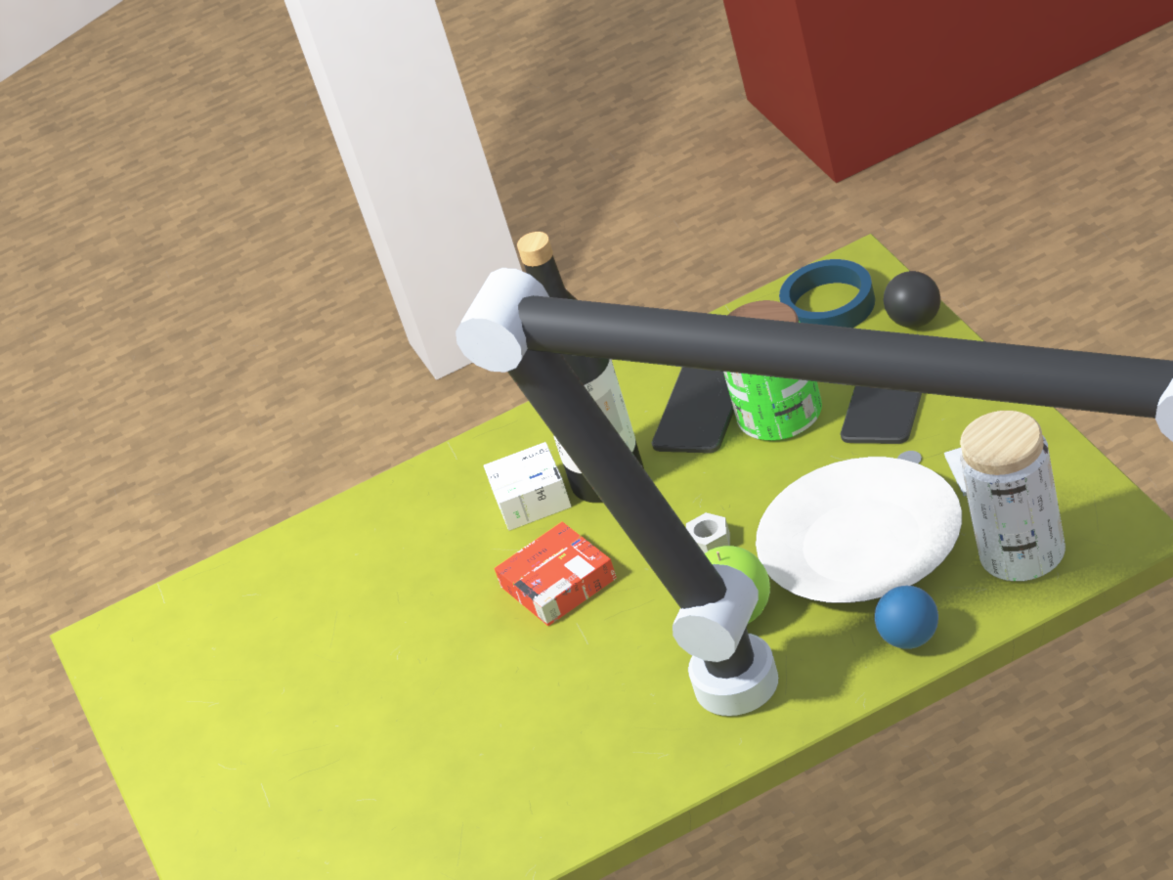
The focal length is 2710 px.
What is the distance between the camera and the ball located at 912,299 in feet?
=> 9.0 feet from the camera.
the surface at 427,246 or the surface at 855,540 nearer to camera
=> The surface at 855,540, by the look of it.
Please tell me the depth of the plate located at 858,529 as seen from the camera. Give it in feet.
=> Roughly 8.4 feet.
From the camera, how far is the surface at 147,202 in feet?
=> The camera is 15.1 feet from the surface at 147,202.
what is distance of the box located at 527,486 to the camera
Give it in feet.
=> 8.8 feet, roughly.
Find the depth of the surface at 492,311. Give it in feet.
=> That's 7.2 feet.
